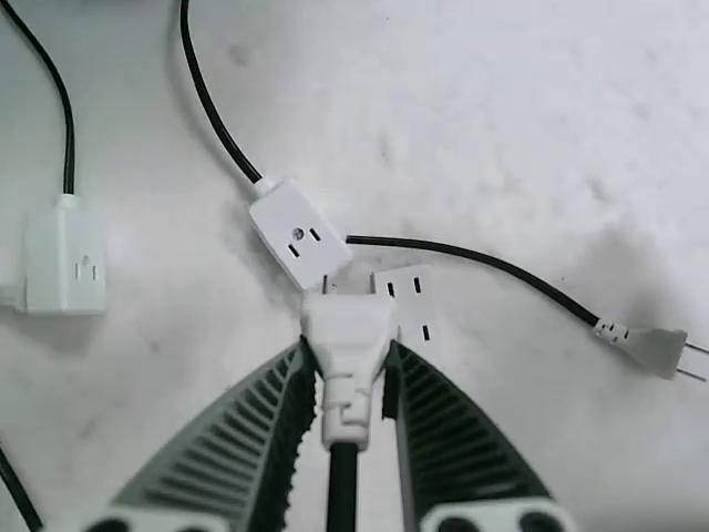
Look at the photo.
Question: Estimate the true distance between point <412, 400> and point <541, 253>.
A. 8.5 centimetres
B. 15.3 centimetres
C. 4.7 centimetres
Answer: B

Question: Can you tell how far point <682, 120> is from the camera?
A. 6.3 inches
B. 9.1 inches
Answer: B

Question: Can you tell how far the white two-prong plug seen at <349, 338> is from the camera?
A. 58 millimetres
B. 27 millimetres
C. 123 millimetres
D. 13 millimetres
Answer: C

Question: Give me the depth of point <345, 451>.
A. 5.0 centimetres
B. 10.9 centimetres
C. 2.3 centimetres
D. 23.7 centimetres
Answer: B

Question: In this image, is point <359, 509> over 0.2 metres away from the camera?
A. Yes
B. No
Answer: A

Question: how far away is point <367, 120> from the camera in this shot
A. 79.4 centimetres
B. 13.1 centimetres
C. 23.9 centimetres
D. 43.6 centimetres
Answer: C

